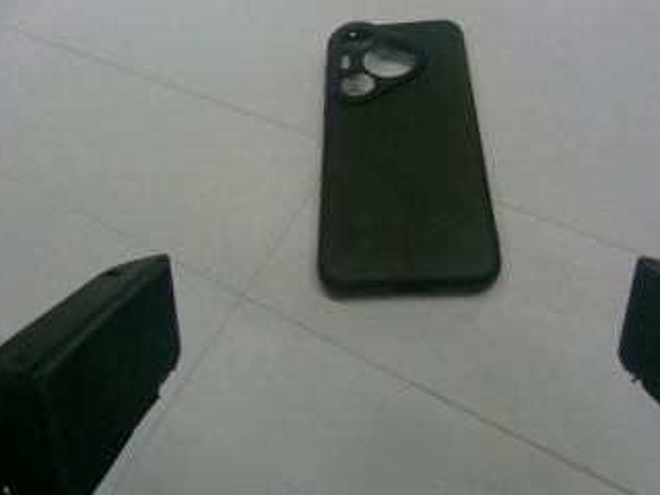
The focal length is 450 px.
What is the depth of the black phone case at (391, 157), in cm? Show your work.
Physical size ≈ 7.5 cm
Edges: (324, 159), (481, 156)
Apparent size = √((481 - 324)² + (159 - 156)²) = 157 px
Depth = focal length · physical size / apparent size = 450 · 7.5 / 157 = 21.5 cm
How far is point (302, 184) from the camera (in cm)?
22.7
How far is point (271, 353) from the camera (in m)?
0.189
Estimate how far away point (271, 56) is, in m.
0.272
